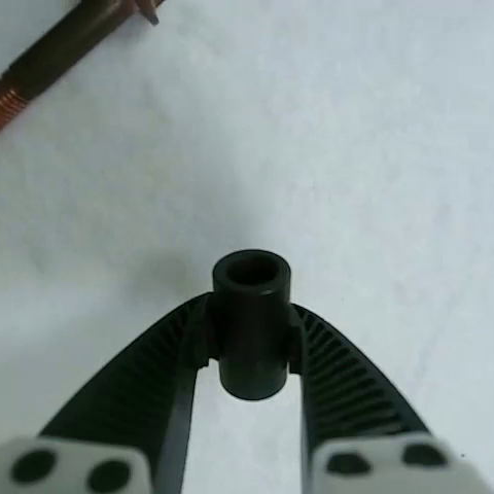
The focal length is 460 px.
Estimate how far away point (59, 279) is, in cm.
14.7
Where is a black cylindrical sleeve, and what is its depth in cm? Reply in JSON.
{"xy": [253, 318], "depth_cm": 11.4}
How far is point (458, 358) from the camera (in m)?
0.171
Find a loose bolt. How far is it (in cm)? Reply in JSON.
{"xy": [32, 72], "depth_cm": 12.3}
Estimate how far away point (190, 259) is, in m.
0.151
